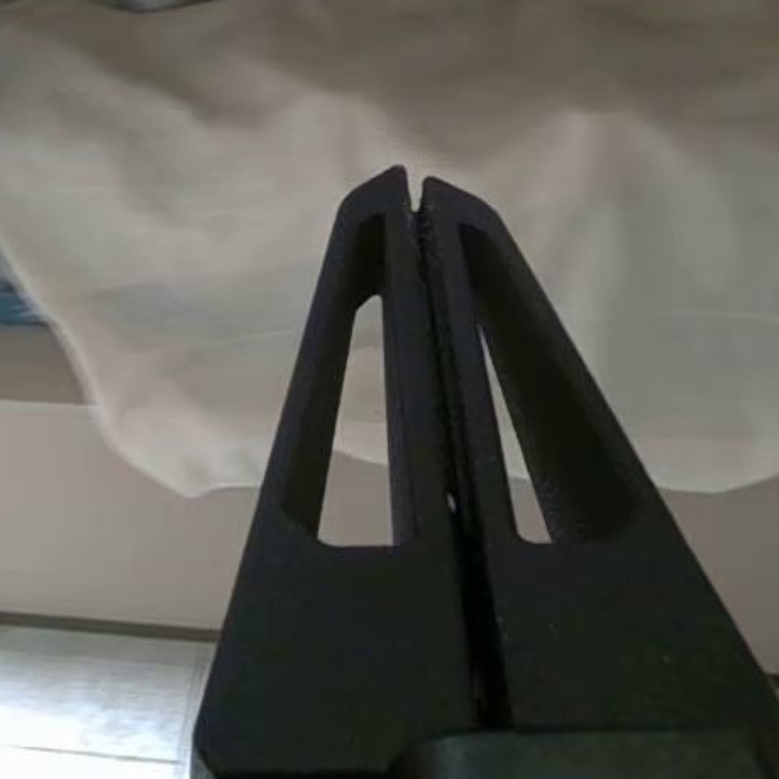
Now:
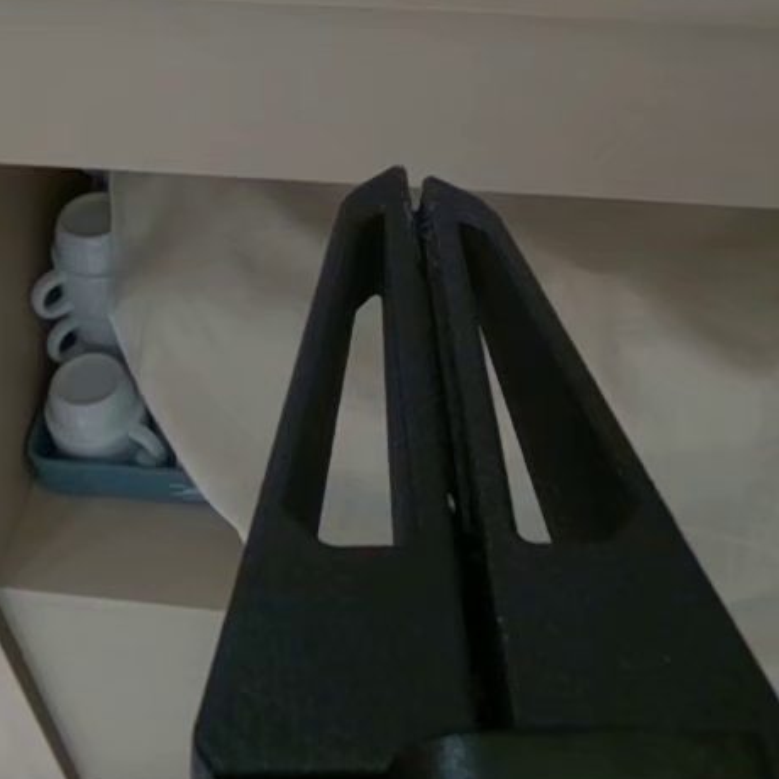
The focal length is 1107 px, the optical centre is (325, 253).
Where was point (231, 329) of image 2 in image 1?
[48, 158]
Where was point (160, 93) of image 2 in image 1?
out of view
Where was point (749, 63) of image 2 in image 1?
out of view
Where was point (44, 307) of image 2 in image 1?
out of view
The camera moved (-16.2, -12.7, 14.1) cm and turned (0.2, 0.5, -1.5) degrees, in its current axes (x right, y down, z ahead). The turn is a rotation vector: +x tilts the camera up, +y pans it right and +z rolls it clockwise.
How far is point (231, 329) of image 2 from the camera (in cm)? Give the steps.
Match in image 1: (48, 158)
Lens distortion: small
Without the rotation = (48, 158) rotated by (-0.2, -0.5, 1.5) degrees = (40, 154)
Shift in x = 40 − 231 = -191 px
Pixels from centre = 40 − 325 = -285 px
Depth = (focal length × move right − pixels from centre × move ahead) ÷ shift = (1107 × (-16.2) − (-285) × 14.1) ÷ (-191) = (-17933.4 − (-4018.5)) ÷ (-191) = -13914.9 ÷ (-191) = 72.9 cm
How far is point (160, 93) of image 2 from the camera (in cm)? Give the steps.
Match in image 1: out of view, so can't triangulate
Estimated depth ≈ 45.5 cm
